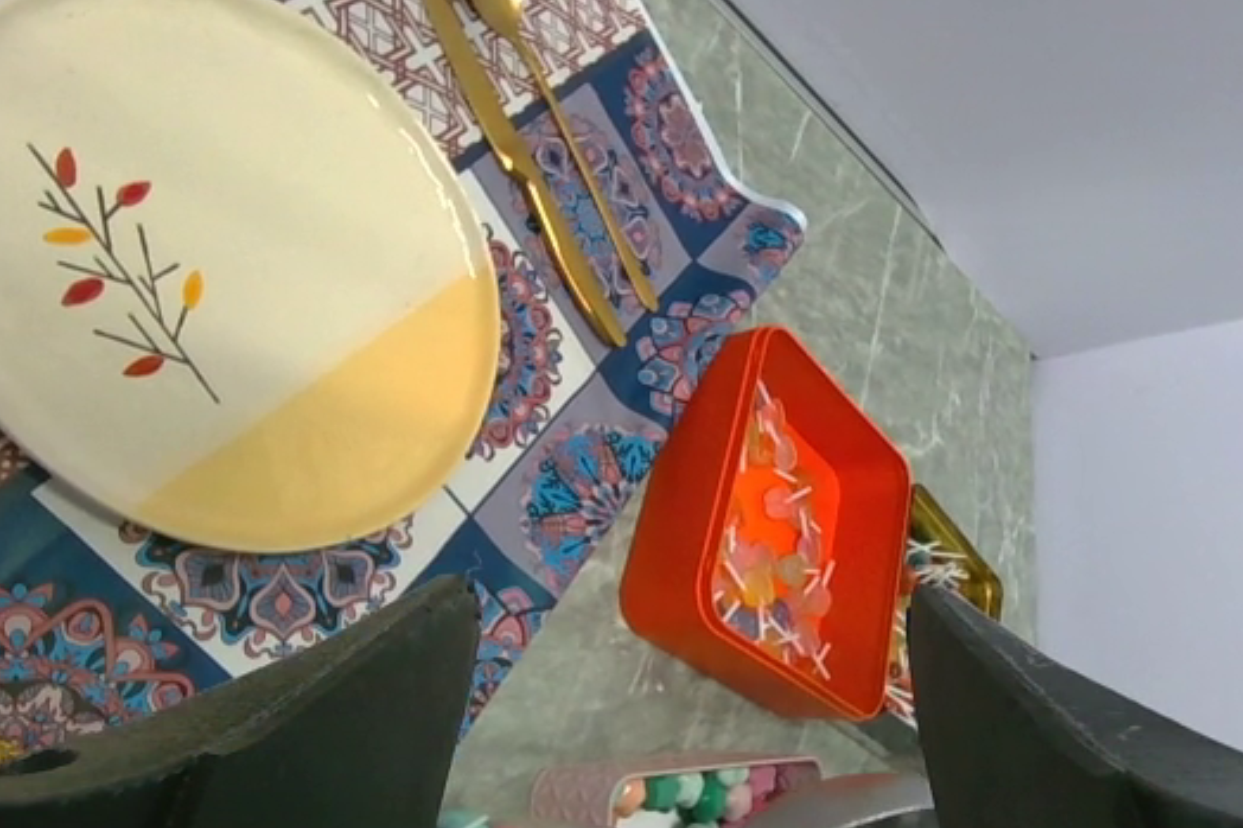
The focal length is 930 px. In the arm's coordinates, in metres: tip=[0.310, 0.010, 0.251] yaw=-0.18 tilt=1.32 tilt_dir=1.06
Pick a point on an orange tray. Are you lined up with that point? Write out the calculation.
Orange tray: pixel (665, 594)
Going straight down, the gripper lands at: (114, 671)
Offset right in the image ~ 0.230 m
Offset up in the image ~ 0.057 m
Image right, in the arm's axes = (cos(yaw), sin(yaw)) = (cos(-0.18), sin(-0.18)) = (0.984, -0.179)
Image up, in the arm's axes = (-sin(yaw), cos(yaw)) = (0.179, 0.984)
Move = offset right * image right + offset up * image up = 0.230 * (0.984, -0.179) + 0.057 * (0.179, 0.984) = (0.237, 0.015) m
New position = tip + move = (0.310, 0.010) + (0.237, 0.015) = (0.547, 0.025) m
Length of the move = sqrt(0.237**2 + 0.015**2) = 0.237 m
Lined up (within 0.02 m)? 0.237 >= 0.02, so no
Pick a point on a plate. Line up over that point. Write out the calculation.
Plate: pixel (238, 293)
Going straight down, the gripper lands at: (114, 671)
Offset right in the image ~ 0.012 m
Offset up in the image ~ 0.134 m
Image right, in the arm's axes = (cos(yaw), sin(yaw)) = (cos(-0.18), sin(-0.18)) = (0.984, -0.179)
Image up, in the arm's axes = (-sin(yaw), cos(yaw)) = (0.179, 0.984)
Move = offset right * image right + offset up * image up = 0.012 * (0.984, -0.179) + 0.134 * (0.179, 0.984) = (0.036, 0.130) m
New position = tip + move = (0.310, 0.010) + (0.036, 0.130) = (0.346, 0.140) m
Length of the move = sqrt(0.036**2 + 0.130**2) = 0.135 m
Lined up already (within 0.02 m)? 0.135 >= 0.02, so no
